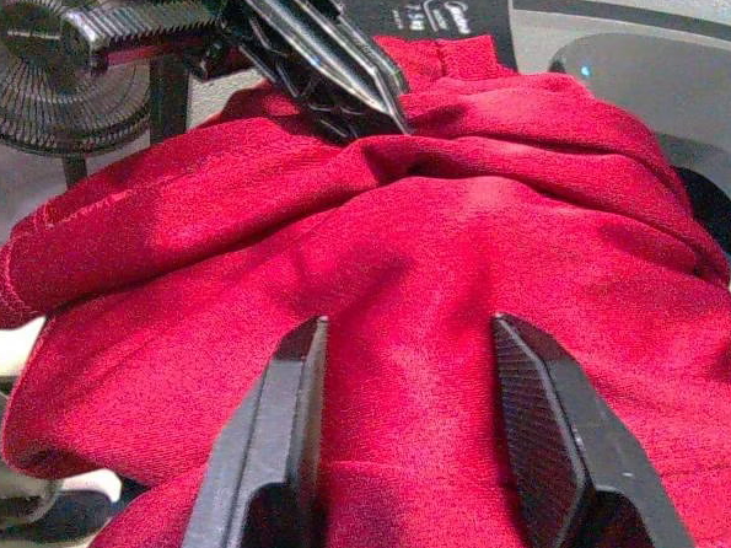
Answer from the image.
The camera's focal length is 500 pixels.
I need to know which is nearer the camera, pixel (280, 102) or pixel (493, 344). pixel (493, 344)
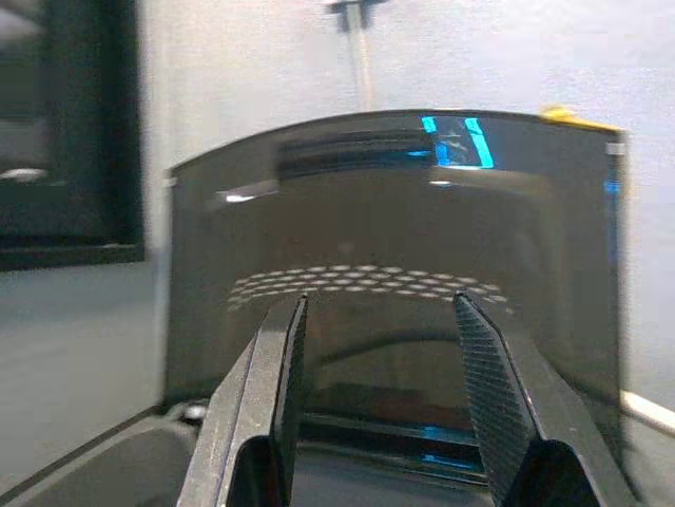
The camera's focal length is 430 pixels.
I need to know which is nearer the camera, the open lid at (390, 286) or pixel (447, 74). open lid at (390, 286)
